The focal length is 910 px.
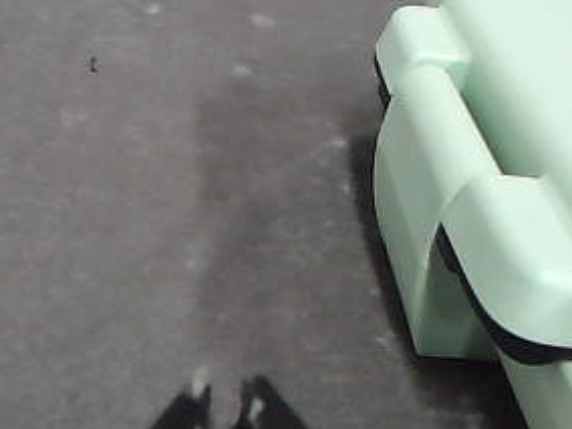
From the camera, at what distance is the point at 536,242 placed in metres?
0.240

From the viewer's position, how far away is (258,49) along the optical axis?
49.5cm

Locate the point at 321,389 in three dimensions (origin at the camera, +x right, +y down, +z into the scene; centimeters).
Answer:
(1.1, 5.6, 29.4)

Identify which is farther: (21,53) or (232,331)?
(21,53)

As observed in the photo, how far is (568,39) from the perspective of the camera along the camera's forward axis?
0.336m

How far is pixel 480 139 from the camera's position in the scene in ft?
0.968

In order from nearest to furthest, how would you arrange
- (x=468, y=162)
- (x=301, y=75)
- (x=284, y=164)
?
1. (x=468, y=162)
2. (x=284, y=164)
3. (x=301, y=75)

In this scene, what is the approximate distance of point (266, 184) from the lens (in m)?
0.386

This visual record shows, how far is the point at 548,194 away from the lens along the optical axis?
10.21 inches

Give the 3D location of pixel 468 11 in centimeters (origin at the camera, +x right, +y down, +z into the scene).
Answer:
(6.9, -7.8, 35.3)

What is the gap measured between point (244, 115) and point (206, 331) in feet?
0.495

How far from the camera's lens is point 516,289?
9.28 inches

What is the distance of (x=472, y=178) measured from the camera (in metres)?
0.274

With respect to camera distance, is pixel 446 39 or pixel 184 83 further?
pixel 184 83

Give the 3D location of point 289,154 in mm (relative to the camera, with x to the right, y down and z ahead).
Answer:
(1, -27, 409)

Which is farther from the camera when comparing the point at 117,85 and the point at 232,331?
the point at 117,85

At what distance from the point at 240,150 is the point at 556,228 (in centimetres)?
18.7

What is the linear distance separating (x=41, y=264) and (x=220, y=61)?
19.2cm

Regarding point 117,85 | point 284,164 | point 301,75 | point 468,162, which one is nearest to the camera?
point 468,162

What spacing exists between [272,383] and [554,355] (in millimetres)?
92

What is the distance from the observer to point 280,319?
12.50 inches

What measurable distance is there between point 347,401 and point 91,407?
0.080 metres

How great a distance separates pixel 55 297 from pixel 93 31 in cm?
21.4
